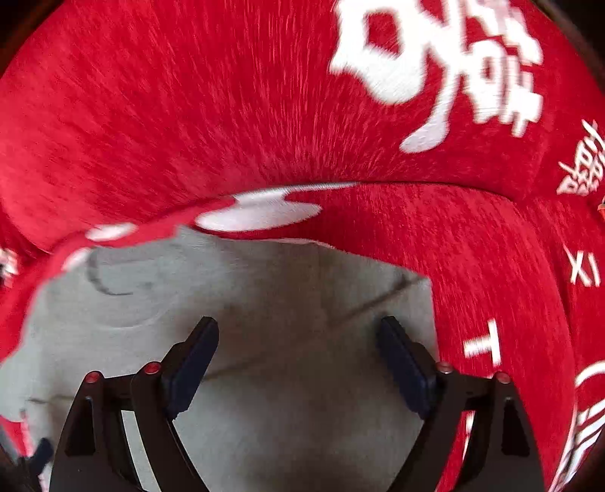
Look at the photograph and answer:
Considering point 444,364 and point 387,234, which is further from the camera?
point 387,234

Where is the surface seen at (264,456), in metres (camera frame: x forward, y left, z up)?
(0.083, 0.016, -0.097)

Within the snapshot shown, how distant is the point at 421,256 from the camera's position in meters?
0.14

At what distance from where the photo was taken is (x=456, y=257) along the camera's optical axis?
0.14 metres

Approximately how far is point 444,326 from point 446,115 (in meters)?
0.13

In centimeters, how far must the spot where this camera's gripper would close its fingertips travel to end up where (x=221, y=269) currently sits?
5.6

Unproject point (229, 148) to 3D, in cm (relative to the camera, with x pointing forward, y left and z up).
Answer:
(13.4, 4.3, 7.1)

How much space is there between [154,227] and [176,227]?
4.1 centimetres

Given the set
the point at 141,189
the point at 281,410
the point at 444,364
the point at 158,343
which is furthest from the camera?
the point at 141,189

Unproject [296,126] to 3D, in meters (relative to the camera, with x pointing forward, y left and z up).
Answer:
(0.123, 0.000, 0.078)

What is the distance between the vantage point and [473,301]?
0.12m

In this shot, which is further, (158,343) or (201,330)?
(158,343)

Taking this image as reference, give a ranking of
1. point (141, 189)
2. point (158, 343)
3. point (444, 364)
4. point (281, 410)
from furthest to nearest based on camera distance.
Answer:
point (141, 189) > point (158, 343) > point (281, 410) > point (444, 364)

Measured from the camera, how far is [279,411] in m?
0.09

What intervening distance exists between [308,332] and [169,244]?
12.0cm

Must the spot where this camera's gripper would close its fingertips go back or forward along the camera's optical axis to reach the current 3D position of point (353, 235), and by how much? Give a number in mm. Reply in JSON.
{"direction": "forward", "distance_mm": 27}

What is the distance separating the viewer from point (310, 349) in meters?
0.11

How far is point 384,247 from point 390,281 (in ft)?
0.11

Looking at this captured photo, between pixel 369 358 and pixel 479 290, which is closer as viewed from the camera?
pixel 369 358

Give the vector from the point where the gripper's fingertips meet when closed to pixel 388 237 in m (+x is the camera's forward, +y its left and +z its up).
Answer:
(0.024, -0.063, 0.051)

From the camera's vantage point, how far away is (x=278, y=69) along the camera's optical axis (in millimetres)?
90

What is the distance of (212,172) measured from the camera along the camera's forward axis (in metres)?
0.15

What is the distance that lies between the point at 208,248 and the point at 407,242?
13.5 cm

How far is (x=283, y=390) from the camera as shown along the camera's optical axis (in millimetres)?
98

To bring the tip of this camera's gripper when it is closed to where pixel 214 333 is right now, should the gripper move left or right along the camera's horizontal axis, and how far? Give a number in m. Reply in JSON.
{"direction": "left", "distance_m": 0.041}

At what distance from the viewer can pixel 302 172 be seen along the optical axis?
0.16m

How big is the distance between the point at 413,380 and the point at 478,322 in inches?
3.45
